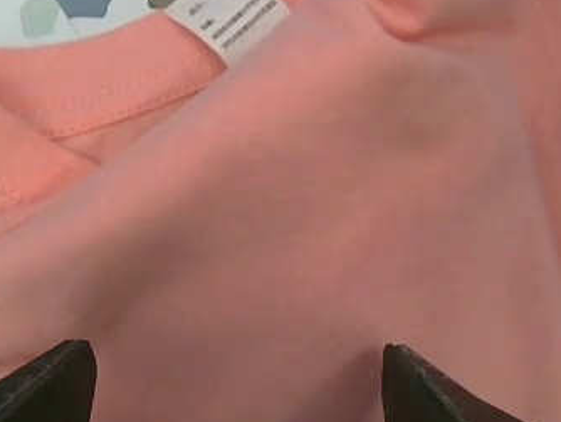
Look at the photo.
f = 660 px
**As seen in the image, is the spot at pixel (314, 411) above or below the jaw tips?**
Below

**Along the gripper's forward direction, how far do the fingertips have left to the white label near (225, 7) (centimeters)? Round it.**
10 cm

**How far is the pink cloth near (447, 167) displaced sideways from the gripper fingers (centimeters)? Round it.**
Right: 5 cm

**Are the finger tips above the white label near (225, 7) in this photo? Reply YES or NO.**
NO

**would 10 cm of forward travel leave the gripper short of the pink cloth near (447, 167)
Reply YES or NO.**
NO

